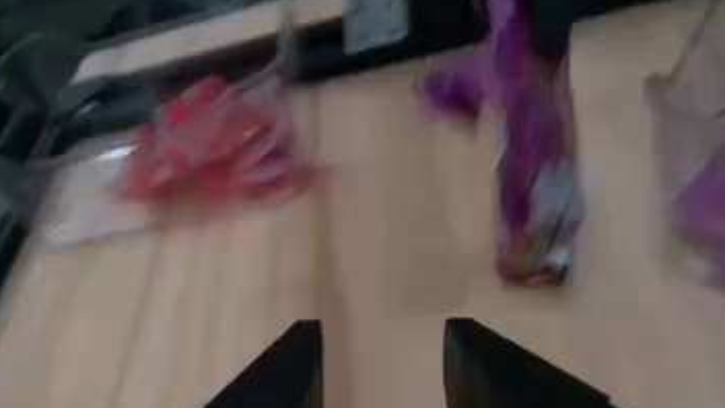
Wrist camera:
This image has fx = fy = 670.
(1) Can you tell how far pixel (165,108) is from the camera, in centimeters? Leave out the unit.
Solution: 56.1
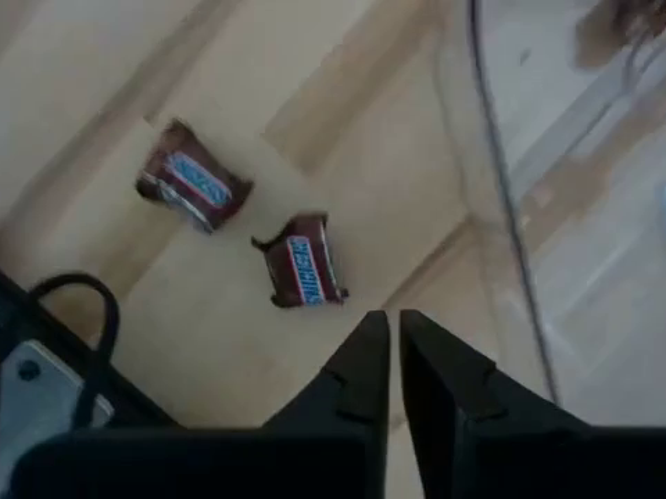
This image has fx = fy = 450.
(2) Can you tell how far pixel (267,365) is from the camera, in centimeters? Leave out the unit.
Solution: 21.4
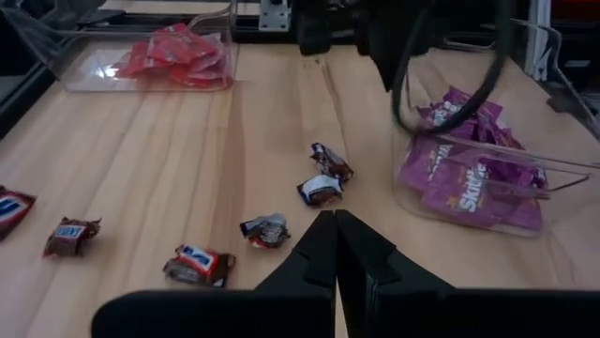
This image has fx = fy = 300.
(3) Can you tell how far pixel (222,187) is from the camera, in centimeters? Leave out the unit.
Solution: 30.6
